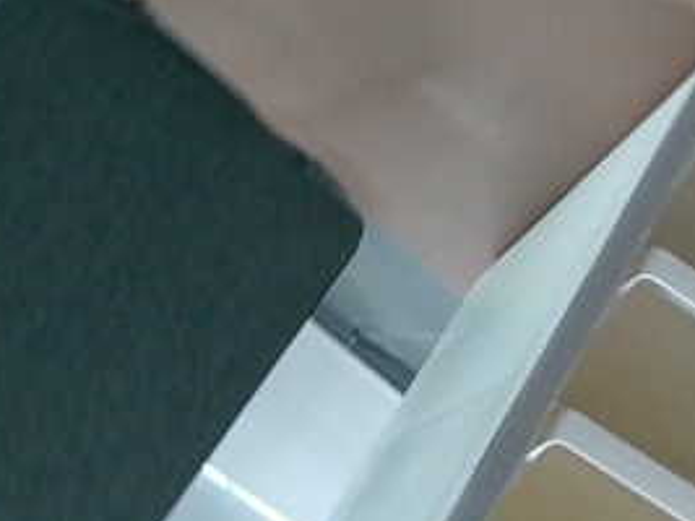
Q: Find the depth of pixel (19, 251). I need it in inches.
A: Approximately 103.4 in
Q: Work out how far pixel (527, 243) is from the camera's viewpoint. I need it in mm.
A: Approximately 535 mm
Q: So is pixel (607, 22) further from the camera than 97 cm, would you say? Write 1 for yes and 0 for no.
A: 0
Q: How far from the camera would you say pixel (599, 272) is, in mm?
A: Approximately 329 mm
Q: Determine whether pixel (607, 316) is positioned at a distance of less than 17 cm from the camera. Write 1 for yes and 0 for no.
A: 0
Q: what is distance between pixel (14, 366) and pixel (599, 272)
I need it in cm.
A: Approximately 246.9 cm
